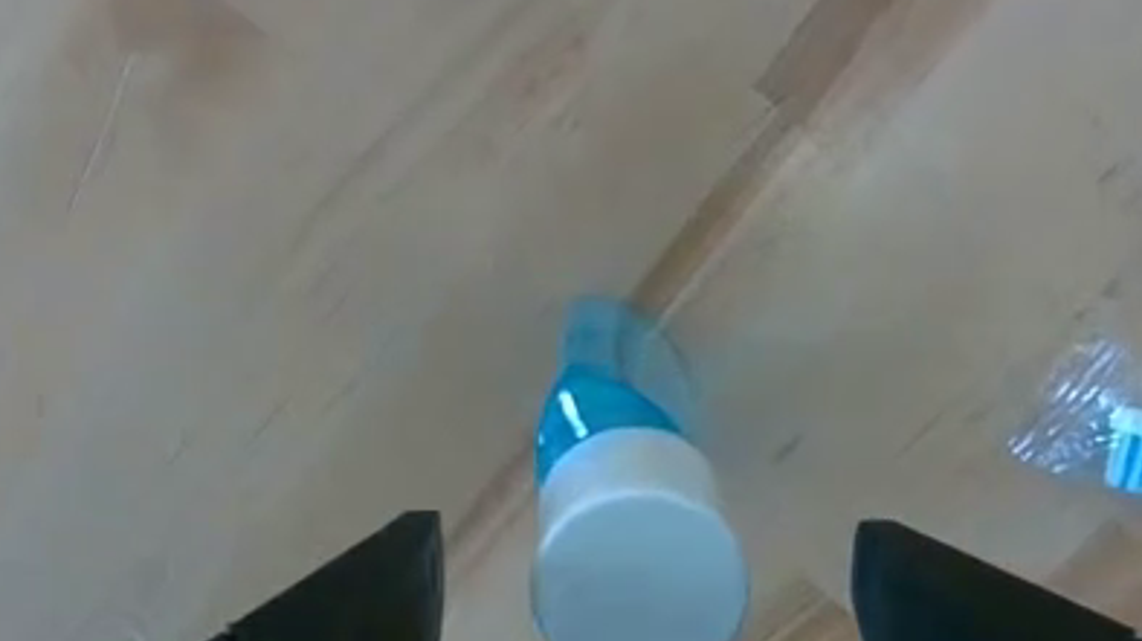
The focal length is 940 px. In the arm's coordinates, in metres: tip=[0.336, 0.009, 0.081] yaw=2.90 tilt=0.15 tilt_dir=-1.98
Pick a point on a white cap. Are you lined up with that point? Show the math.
White cap: at (621, 535)
Spot straight below the gripper: (651, 558)
Offset right in the image: about -0.004 m
Offset up in the image: about 0.008 m
Image right, in the arm's axes = (cos(yaw), sin(yaw)) = (cos(2.90), sin(2.90)) = (-0.971, 0.239)
Image up, in the arm's axes = (-sin(yaw), cos(yaw)) = (-0.239, -0.971)
Move = offset right * image right + offset up * image up = -0.004 * (-0.971, 0.239) + 0.008 * (-0.239, -0.971) = (0.002, -0.009) m
Goal = tip + move = (0.336, 0.009) + (0.002, -0.009) = (0.338, 0.000) m
Distance to move = sqrt(0.002^2 + (-0.009)^2) = 0.009 m
Lined up (within 0.02 m)? 0.009 < 0.02, so yes
